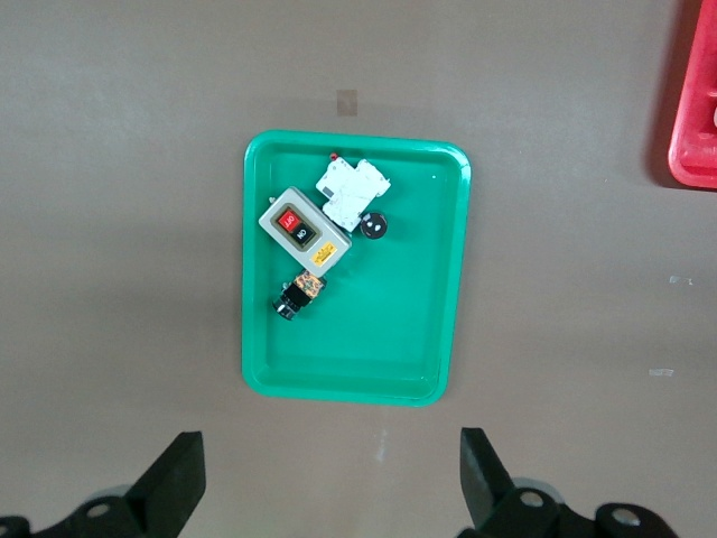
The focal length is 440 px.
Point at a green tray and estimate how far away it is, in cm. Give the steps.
Location: (372, 342)
Edges: (341, 400), (359, 136)
Span in pixels = sqrt((359 - 341)**2 + (400 - 136)**2) = 265 px
Physical span ~ 33.2 cm
Depth = focal length * physical span / span in pixels = 440 * 33.2 / 265 = 55.1 cm
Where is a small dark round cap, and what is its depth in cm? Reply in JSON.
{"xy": [374, 224], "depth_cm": 49.3}
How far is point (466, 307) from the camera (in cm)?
56.3
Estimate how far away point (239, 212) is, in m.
0.54
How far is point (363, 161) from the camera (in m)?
0.49
